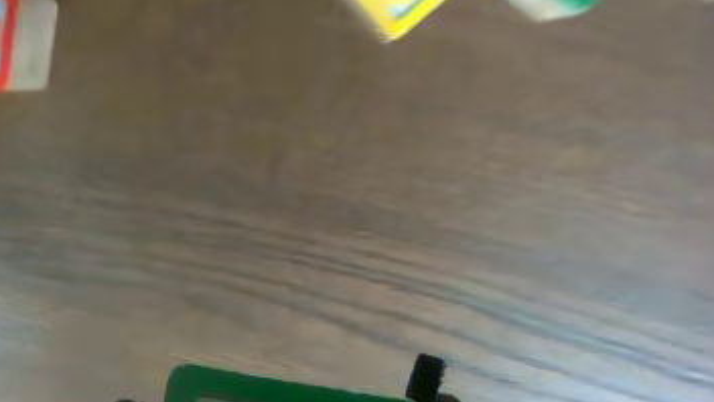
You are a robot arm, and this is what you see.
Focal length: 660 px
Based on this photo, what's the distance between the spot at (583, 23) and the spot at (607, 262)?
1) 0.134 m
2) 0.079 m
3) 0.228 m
2
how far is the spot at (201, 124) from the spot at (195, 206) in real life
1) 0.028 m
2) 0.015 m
1
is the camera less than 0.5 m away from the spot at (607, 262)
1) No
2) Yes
2
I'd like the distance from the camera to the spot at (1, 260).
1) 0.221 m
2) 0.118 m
1
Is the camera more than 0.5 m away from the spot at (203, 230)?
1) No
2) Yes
1
